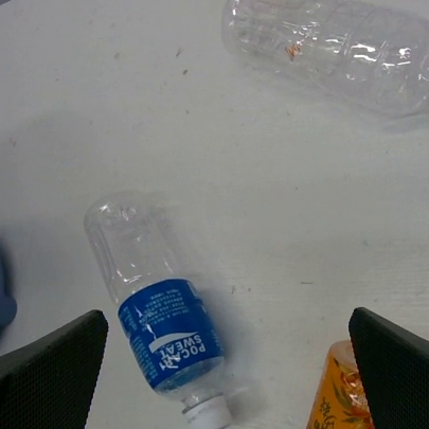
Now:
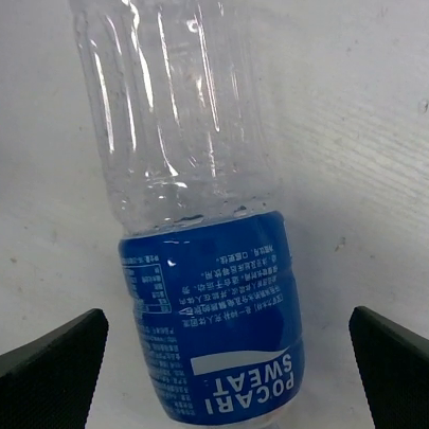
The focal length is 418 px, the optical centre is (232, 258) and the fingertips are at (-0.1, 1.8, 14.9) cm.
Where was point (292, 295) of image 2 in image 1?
[197, 309]
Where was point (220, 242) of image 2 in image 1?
[149, 291]
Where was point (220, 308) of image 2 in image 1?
[155, 318]
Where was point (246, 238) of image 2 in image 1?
[162, 288]
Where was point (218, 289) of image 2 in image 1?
[153, 310]
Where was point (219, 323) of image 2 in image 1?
[156, 324]
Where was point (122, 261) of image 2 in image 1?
[119, 320]
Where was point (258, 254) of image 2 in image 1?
[170, 293]
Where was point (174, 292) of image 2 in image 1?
[136, 318]
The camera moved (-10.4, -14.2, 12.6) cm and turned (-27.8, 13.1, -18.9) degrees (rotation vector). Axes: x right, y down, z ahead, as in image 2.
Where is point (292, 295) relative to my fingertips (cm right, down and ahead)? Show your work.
Same point in image 1: (197, 309)
Lens distortion: small
Corrected for the turn = (197, 309) rotated by (27.8, -13.1, 18.9) degrees = (111, 65)
Parallax in y = 65 - 295 = -230 px
Pixels from centre = 65 - 258 = -193 px
Depth = (focal length * move down - pixels from centre * move ahead) / parallax = (418 * (-14.2) - (-193) * 12.6) / (-230) = (-5935.6 - (-2431.8)) / (-230) = -3503.8 / (-230) = 15.2 cm
Right of the camera = (x - centre x) * depth / focal length = (292 - 232) * 15.2 / 418 = 2.2 cm
Down from the camera = (y - centre y) * depth / focal length = (295 - 258) * 15.2 / 418 = 1.3 cm
From the fingertips = (right, down, depth) - fingertips = (2.2, 1.3, 15.2) - (-0.1, 1.8, 14.9) = (2.3, -0.5, 0.3) cm
Would closing now pinch that exact spot? maybe
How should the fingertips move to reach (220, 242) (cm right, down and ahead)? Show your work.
Same point in image 1: (149, 291)
Lens distortion: small
Corrected for the turn = (149, 291) rotated by (27.8, -13.1, 18.9) degrees = (58, 20)
Parallax in y = 20 - 242 = -222 px
Pixels from centre = 20 - 258 = -238 px
Depth = (focal length * move down - pixels from centre * move ahead) / parallax = (418 * (-14.2) - (-238) * 12.6) / (-222) = (-5935.6 - (-2998.8)) / (-222) = -2936.8 / (-222) = 13.2 cm
Right of the camera = (x - centre x) * depth / focal length = (220 - 232) * 13.2 / 418 = -0.4 cm
Down from the camera = (y - centre y) * depth / focal length = (242 - 258) * 13.2 / 418 = -0.5 cm
From the fingertips = (right, down, depth) - fingertips = (-0.4, -0.5, 13.2) - (-0.1, 1.8, 14.9) = (-0.3, -2.3, -1.7) cm
Would closing now pinch that exact spot? no
